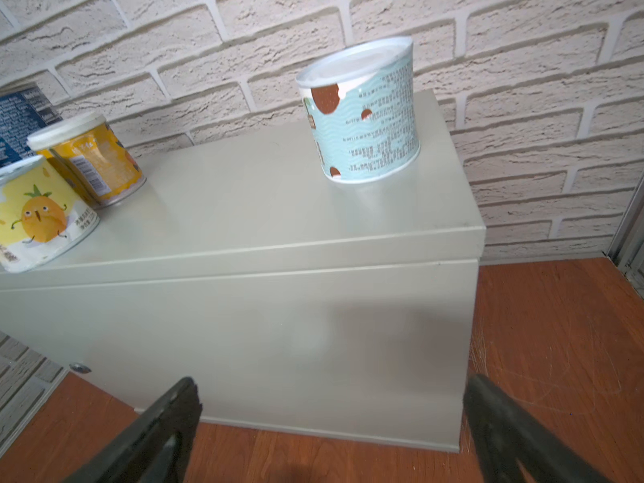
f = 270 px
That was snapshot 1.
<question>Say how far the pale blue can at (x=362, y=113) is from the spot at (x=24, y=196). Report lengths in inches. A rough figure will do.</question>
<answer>10</answer>
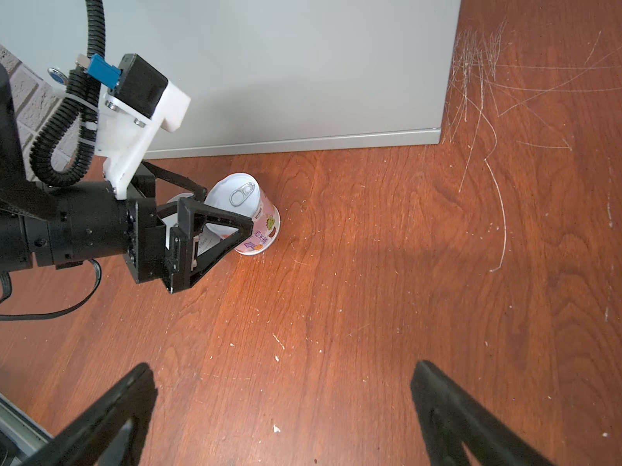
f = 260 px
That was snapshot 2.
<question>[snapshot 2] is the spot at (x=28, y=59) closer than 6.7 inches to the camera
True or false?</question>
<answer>false</answer>
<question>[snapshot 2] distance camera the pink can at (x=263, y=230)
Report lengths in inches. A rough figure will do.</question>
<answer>12</answer>
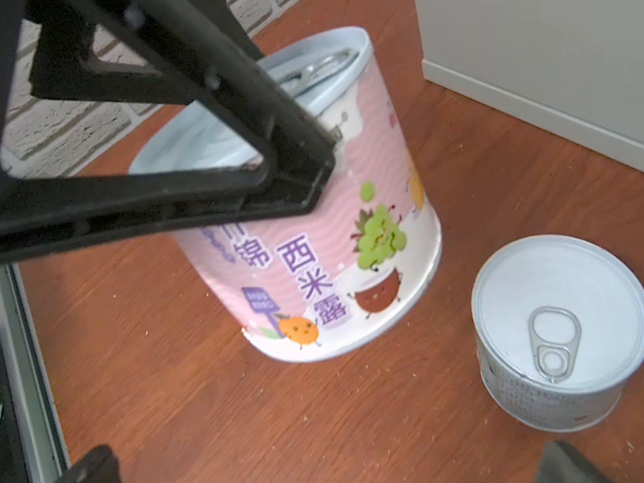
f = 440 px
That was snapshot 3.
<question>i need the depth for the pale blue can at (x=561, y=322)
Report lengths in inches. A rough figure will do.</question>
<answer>8</answer>
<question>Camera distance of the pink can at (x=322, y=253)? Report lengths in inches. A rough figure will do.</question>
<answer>4</answer>
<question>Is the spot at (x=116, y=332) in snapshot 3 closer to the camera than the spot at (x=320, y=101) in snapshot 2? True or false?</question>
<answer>false</answer>
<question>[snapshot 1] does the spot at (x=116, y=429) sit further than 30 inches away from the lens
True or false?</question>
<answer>false</answer>
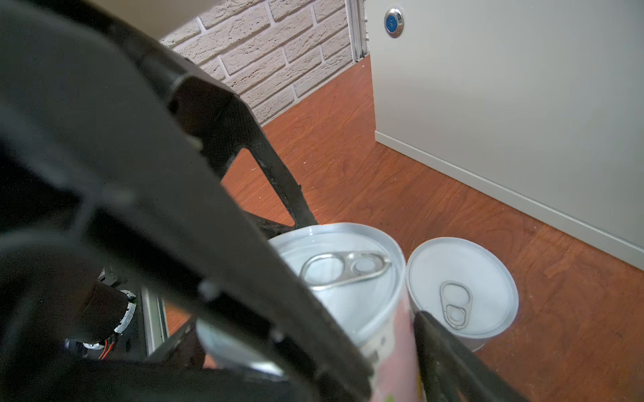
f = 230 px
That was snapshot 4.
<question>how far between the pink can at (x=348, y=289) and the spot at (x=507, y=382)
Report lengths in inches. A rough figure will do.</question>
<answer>8</answer>
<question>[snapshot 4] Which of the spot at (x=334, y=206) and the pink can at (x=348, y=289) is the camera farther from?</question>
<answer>spot at (x=334, y=206)</answer>
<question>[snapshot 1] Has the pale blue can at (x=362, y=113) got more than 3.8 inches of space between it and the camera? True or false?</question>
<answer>true</answer>
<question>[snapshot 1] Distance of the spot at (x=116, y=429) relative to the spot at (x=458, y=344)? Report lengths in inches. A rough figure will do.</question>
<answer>24</answer>
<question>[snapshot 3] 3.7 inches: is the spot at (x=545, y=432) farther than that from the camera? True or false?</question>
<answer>true</answer>
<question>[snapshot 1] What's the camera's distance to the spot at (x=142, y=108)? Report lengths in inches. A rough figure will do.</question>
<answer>19</answer>
